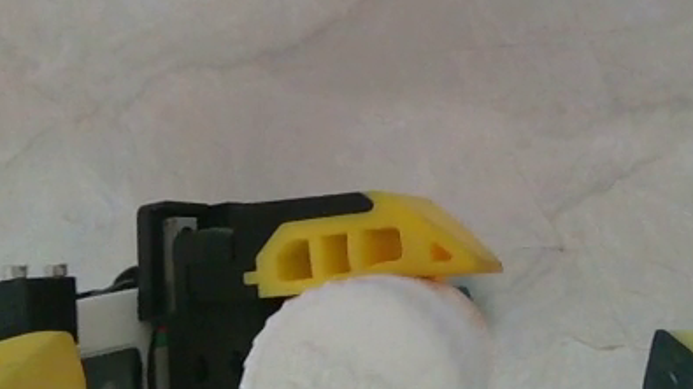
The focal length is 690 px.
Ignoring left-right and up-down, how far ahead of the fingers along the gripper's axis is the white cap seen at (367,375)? Approximately 1.6 centimeters.
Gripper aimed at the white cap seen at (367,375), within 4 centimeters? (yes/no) Yes.
